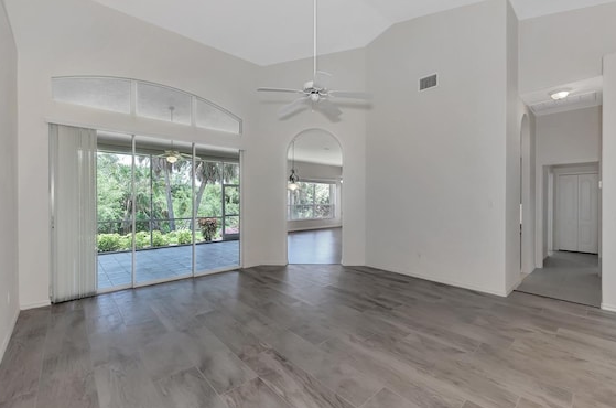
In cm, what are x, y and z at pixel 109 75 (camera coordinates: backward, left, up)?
(-432, 293, 192)

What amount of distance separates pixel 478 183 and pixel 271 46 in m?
4.42

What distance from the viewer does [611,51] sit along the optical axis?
3677mm

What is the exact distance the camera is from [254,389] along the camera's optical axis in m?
2.21

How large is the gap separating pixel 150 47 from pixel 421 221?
5373 millimetres

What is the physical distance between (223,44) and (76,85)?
242 cm

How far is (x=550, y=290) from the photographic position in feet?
14.1

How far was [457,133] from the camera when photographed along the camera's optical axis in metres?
4.44

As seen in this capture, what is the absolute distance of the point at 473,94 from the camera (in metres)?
4.24

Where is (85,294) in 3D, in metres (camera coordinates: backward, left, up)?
(-4.26, 3.17, -1.30)

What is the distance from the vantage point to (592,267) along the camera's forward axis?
18.3ft

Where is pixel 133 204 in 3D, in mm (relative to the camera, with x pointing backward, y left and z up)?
(-4737, 2798, -1)

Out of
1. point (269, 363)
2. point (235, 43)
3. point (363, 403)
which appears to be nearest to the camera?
point (363, 403)

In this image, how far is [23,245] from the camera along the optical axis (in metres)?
3.80

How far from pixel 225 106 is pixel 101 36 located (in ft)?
6.59

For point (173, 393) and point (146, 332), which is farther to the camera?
point (146, 332)

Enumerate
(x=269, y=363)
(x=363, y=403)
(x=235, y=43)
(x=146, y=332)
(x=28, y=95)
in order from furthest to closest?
(x=235, y=43) → (x=28, y=95) → (x=146, y=332) → (x=269, y=363) → (x=363, y=403)

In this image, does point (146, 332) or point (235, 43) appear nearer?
point (146, 332)

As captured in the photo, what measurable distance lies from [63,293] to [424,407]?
4680 millimetres

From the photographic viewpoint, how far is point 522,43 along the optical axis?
4385mm

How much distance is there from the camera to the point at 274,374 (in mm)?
2389

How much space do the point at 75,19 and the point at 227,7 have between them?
6.74 feet

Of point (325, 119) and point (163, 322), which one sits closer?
point (163, 322)
